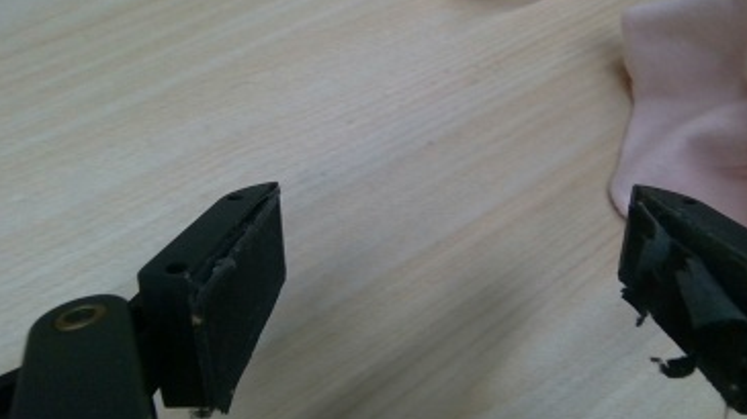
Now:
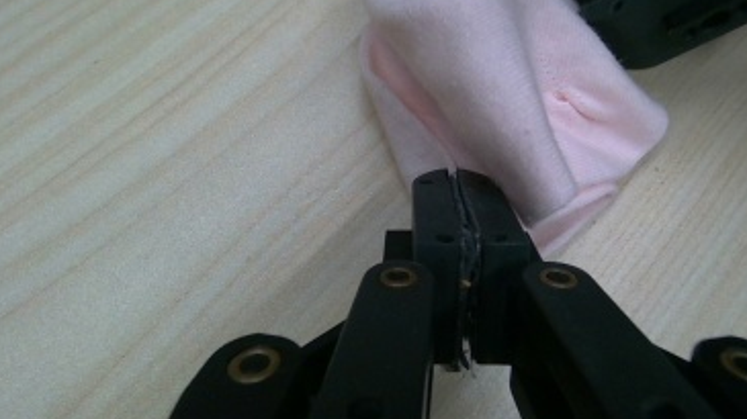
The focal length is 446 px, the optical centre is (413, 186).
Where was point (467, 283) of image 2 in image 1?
moved
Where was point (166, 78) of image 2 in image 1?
out of view
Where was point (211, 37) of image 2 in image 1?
out of view
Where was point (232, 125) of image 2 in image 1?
out of view
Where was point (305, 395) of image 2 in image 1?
on the gripper
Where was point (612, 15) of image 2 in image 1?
moved
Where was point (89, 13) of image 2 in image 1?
out of view
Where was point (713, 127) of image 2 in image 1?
out of view
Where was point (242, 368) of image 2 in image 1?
on the gripper
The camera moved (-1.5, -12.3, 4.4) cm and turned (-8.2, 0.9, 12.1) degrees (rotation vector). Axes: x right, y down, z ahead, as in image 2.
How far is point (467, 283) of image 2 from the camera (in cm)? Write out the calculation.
Match in image 1: it moved, so can't triangulate
Depth ≈ 7.7 cm
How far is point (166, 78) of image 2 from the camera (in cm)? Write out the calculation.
Match in image 1: out of view, so can't triangulate
Depth ≈ 11.8 cm
